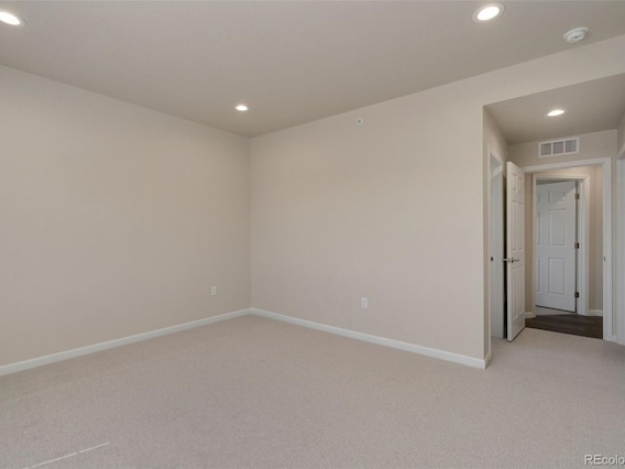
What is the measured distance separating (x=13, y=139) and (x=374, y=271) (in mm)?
3736

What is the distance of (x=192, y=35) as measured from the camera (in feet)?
8.28

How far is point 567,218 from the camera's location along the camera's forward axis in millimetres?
5677

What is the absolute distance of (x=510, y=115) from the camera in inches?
139

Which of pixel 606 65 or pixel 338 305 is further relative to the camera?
pixel 338 305

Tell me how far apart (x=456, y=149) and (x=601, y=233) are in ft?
11.6

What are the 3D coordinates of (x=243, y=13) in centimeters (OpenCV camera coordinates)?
(-46, -146, 229)

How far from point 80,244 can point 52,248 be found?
0.80 feet

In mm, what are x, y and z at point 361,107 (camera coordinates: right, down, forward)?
(566, -1474, 4043)

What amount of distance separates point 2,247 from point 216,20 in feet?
8.75

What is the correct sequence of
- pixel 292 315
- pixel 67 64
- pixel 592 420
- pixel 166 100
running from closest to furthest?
pixel 592 420
pixel 67 64
pixel 166 100
pixel 292 315

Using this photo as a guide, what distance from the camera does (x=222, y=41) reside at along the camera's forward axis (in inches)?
103

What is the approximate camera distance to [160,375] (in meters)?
2.98

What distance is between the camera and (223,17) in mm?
2316

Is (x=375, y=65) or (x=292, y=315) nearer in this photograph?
(x=375, y=65)

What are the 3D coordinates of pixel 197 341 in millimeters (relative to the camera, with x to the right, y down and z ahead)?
(-1311, 1222, 3923)

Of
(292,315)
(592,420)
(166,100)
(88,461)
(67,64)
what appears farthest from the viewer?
(292,315)

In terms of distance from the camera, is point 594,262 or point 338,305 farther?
point 594,262

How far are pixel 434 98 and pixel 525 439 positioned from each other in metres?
2.95

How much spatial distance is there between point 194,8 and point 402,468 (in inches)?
118

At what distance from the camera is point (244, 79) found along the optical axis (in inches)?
129

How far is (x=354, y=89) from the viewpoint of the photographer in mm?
3530

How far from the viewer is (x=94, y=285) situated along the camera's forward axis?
3.58 meters
